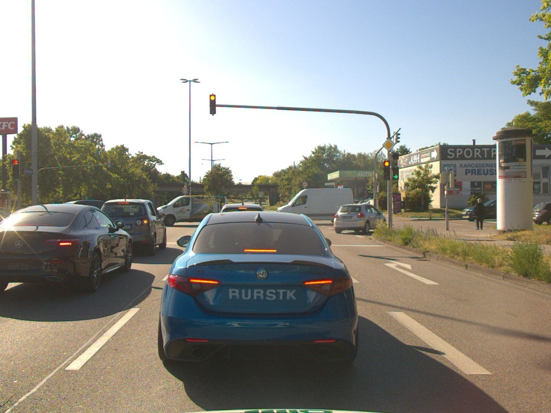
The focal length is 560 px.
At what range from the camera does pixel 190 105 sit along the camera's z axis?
6105cm

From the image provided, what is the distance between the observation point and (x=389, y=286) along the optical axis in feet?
34.5

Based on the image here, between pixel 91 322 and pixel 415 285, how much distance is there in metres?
6.34

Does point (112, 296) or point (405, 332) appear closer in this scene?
point (405, 332)

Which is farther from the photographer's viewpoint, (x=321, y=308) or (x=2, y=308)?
(x=2, y=308)

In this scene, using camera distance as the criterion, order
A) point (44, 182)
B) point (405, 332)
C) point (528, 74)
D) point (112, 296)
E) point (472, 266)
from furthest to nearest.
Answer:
point (44, 182)
point (528, 74)
point (472, 266)
point (112, 296)
point (405, 332)

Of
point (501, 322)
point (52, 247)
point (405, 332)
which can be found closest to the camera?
point (405, 332)

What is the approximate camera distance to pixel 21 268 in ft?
27.5

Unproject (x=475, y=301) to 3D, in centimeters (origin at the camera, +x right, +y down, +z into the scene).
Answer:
(326, 147, 916)

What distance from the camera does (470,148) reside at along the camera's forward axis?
55.9 m

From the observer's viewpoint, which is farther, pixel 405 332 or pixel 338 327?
pixel 405 332

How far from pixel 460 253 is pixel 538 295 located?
5.20 meters

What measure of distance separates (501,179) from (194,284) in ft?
69.5

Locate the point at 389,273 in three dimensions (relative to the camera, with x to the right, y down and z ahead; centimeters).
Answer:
(258, 144, 1272)

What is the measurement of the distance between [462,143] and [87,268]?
5251 centimetres

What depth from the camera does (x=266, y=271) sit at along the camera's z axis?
456 centimetres

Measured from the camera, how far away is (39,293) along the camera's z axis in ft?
27.1

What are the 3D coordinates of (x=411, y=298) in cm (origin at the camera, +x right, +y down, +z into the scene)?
(226, 147, 937)

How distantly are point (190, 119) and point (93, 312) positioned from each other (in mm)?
54944

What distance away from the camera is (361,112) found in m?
24.9

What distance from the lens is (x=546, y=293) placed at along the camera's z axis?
10197mm

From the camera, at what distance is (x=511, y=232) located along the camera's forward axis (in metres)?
21.3

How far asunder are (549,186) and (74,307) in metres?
57.5
